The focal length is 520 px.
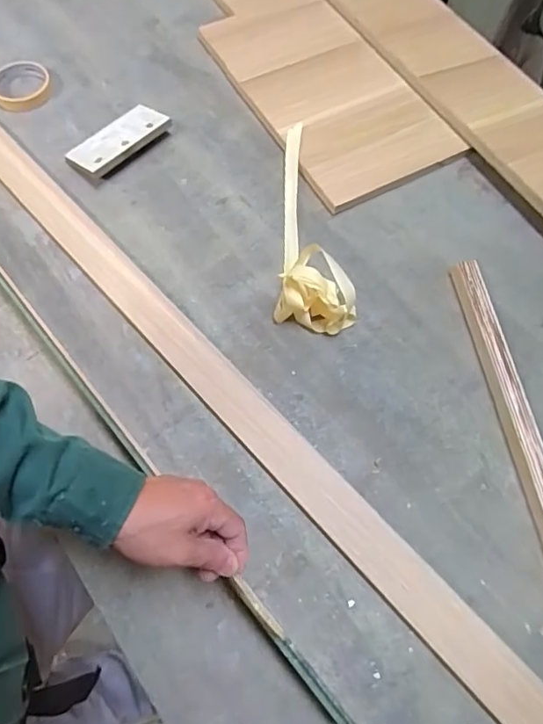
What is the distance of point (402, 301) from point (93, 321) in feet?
1.31

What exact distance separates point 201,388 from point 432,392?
27.5 centimetres

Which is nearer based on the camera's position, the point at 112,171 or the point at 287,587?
the point at 287,587

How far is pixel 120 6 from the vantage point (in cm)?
85.7

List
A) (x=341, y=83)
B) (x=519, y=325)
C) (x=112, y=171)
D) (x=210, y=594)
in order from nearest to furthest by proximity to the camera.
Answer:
(x=210, y=594), (x=519, y=325), (x=112, y=171), (x=341, y=83)

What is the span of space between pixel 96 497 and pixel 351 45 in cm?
80.9

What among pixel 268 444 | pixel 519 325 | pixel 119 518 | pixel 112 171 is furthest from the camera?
pixel 112 171

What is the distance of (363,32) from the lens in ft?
2.74

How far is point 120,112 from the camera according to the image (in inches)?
30.44

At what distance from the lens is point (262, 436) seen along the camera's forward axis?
0.60 metres

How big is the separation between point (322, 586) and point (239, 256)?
41.1 cm

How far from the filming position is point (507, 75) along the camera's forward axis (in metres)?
0.80

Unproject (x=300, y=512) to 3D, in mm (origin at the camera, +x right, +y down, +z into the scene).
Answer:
(30, 162, 571)

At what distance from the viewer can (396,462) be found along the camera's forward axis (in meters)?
0.59

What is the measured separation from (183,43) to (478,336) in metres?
0.67

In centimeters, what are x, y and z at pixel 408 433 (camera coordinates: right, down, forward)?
(15.6, 8.1, 60.6)

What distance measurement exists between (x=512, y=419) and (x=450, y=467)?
9.0 cm

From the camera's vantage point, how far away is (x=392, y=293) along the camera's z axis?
26.88 inches

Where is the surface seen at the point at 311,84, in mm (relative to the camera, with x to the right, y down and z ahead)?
(63, -441, 806)

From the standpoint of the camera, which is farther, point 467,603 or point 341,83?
point 341,83

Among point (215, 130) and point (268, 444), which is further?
point (215, 130)

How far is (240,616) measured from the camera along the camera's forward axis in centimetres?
53.0

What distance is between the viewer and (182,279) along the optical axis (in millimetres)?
676
